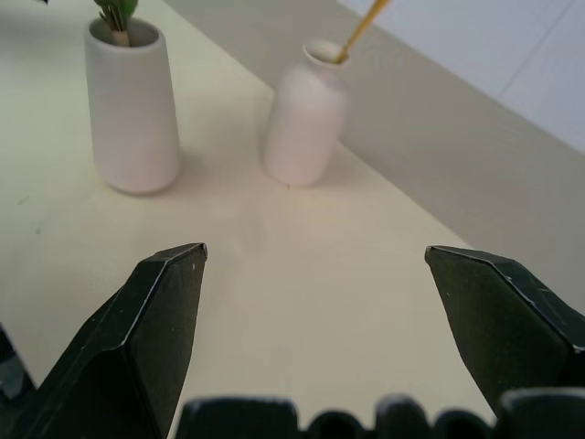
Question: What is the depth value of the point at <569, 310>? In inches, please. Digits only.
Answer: 2.5

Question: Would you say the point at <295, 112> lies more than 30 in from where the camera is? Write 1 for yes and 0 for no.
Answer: 0

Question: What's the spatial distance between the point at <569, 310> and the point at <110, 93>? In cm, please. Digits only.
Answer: 30.2

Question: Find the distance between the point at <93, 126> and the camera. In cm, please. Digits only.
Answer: 31.2

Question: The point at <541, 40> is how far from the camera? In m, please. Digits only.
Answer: 0.371

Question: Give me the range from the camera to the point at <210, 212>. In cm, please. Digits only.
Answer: 35.0

